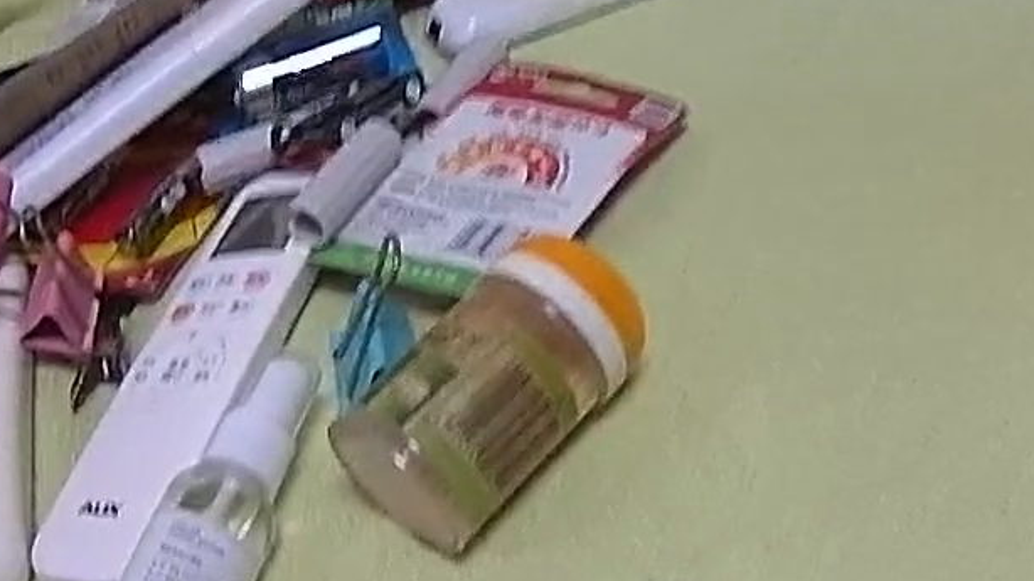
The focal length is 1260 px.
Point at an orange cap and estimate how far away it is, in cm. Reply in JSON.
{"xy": [590, 275], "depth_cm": 30.4}
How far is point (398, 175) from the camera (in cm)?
39.7
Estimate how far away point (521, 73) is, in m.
0.428
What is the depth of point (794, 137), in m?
0.402
